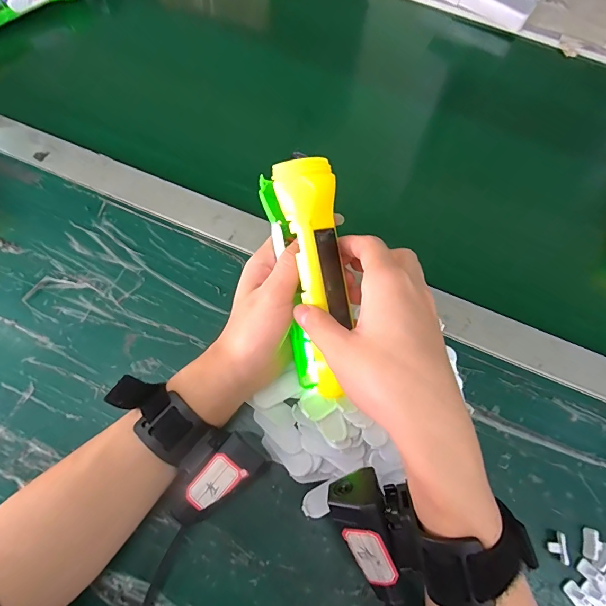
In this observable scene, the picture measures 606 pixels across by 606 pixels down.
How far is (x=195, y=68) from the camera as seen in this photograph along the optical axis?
56.1 cm

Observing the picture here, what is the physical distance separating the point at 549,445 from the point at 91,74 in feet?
2.187

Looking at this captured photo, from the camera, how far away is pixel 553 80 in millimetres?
585

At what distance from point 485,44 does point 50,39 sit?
1.921 ft

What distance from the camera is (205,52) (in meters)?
0.571

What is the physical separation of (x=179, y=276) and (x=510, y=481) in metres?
0.329

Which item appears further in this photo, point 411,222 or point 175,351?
point 411,222

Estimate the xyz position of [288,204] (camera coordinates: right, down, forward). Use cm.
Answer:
(-0.9, -6.5, 26.1)

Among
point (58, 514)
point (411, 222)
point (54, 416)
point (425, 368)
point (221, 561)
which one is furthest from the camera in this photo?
point (411, 222)

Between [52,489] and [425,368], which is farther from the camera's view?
[52,489]

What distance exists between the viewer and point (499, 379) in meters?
0.338

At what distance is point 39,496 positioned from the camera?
24.3 centimetres

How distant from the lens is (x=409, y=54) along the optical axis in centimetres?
58.3

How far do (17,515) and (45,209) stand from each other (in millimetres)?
271

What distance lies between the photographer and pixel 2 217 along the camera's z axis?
0.377 m

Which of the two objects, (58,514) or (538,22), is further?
(538,22)

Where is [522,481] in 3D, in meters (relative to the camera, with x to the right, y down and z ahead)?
(0.175, 0.142, 0.313)

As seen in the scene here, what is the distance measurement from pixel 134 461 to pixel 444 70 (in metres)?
0.649

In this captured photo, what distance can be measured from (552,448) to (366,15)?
586 millimetres

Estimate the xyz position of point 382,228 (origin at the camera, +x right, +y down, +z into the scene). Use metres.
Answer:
(0.158, -0.148, 0.777)

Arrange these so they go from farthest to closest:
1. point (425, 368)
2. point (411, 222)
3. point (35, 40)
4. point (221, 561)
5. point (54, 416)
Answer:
1. point (411, 222)
2. point (35, 40)
3. point (54, 416)
4. point (221, 561)
5. point (425, 368)

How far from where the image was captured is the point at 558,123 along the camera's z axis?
0.588 meters

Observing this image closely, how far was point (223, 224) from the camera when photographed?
15.09 inches
